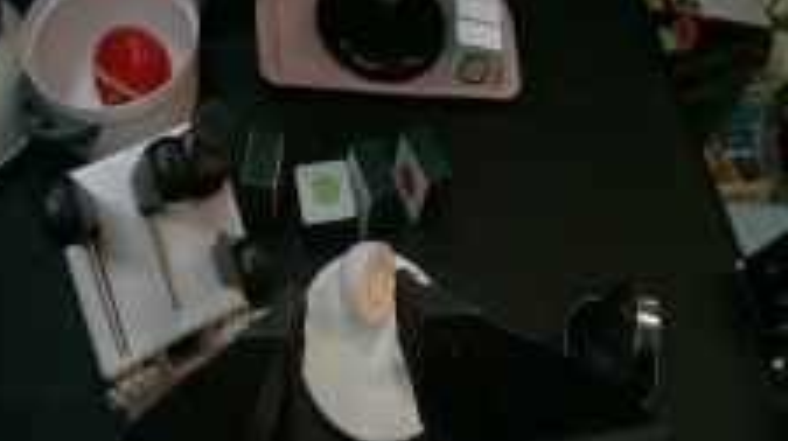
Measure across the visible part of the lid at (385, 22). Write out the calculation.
Physical size ≈ 11.2 cm
Edges: (316, 22), (443, 22)
Apparent size = 443 − 316 = 127 px
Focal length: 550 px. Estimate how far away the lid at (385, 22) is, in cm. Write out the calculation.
Depth = focal length × physical size ÷ apparent size = 550 × 11.2 ÷ 127 = 48.5 cm
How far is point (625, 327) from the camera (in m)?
0.311
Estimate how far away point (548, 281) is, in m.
0.392
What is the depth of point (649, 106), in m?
0.483
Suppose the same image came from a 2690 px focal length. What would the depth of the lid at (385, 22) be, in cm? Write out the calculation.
Depth = focal length × physical size ÷ apparent size = 2690 × 11.2 ÷ 127 = 237.2 cm
